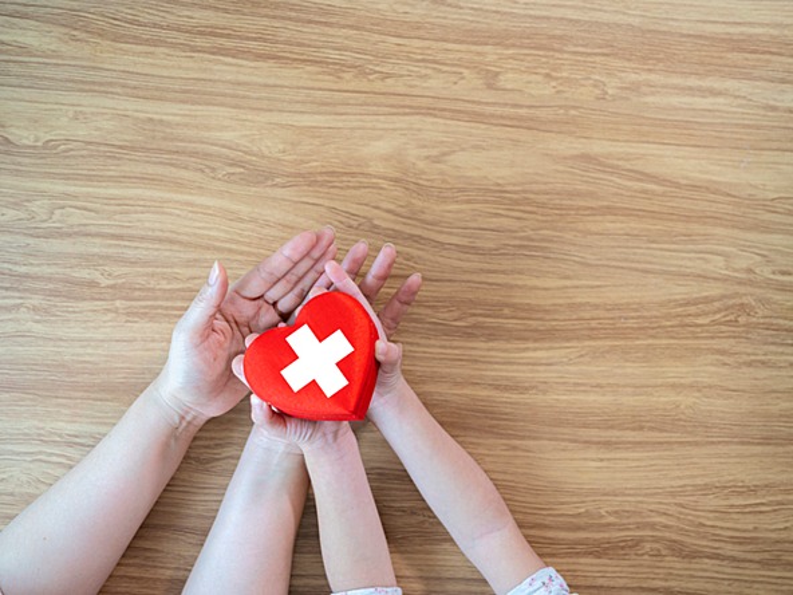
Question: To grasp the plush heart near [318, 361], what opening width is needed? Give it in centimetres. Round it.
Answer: approximately 10 cm

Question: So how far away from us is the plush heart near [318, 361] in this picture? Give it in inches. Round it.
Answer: approximately 33 in

